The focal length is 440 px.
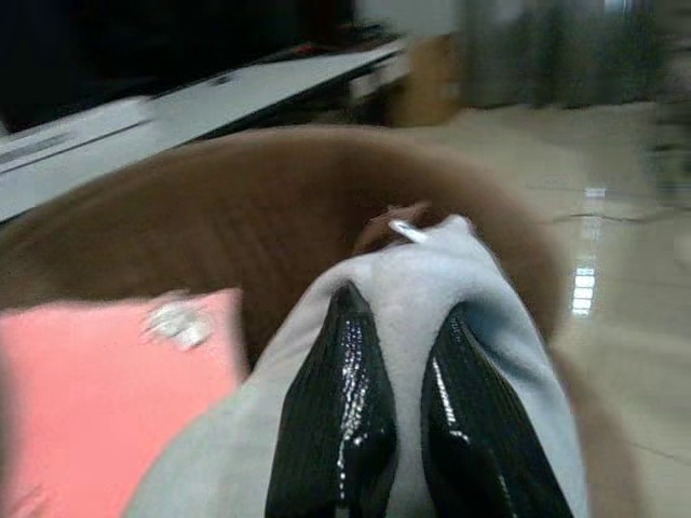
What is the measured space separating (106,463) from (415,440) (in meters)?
0.428

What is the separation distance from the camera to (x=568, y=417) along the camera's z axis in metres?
0.111

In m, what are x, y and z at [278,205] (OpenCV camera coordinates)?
(-0.105, -0.078, 0.648)

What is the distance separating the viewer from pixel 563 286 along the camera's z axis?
1.821ft

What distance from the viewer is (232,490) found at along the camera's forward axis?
3.62 inches

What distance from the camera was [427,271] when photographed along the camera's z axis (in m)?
0.085

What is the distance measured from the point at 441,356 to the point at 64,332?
0.523 meters

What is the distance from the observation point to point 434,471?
65 millimetres

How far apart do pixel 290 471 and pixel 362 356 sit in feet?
0.064

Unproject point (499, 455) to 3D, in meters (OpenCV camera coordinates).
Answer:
(0.021, 0.027, 0.061)

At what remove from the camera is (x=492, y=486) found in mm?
58

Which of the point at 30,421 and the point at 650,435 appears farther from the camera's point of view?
the point at 650,435

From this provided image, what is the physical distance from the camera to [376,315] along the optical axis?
0.080m

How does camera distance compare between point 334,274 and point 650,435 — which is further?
point 650,435

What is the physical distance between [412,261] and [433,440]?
0.035 meters

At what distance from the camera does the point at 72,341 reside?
0.469m

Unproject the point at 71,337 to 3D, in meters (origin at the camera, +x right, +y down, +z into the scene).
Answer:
(-0.300, 0.085, 0.473)

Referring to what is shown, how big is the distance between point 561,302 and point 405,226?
1.667 ft

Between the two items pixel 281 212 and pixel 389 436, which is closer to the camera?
pixel 389 436

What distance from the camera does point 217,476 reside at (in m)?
0.098

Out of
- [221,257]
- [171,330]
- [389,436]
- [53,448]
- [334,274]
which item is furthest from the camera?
[221,257]

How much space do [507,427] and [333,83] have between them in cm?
104.1

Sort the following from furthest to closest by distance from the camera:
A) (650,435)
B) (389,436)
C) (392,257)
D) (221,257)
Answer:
(650,435) > (221,257) > (392,257) > (389,436)
